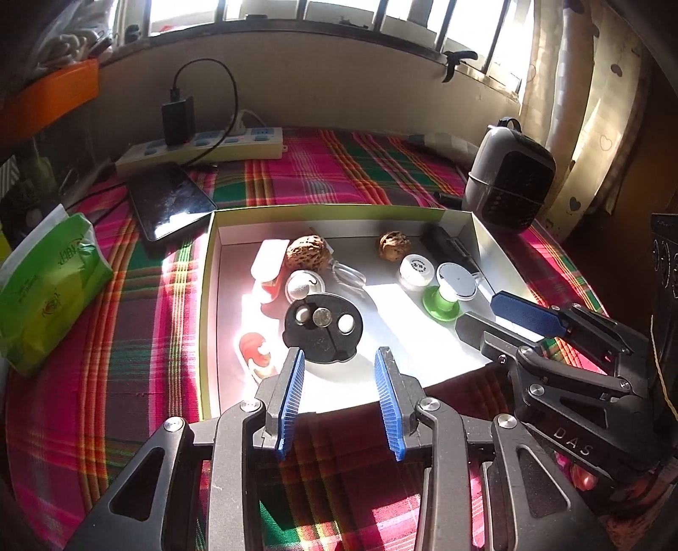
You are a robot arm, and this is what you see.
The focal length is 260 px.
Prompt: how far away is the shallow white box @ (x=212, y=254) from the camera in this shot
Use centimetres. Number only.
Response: 16.1

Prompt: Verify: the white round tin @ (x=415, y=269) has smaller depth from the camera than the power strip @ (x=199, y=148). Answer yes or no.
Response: Yes

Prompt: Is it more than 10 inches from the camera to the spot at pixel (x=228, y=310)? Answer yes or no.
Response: No

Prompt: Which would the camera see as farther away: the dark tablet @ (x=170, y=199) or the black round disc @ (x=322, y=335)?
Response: dark tablet

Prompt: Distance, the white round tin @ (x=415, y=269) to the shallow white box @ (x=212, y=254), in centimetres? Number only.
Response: 14.7

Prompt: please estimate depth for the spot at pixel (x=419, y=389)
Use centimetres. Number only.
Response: 8.9

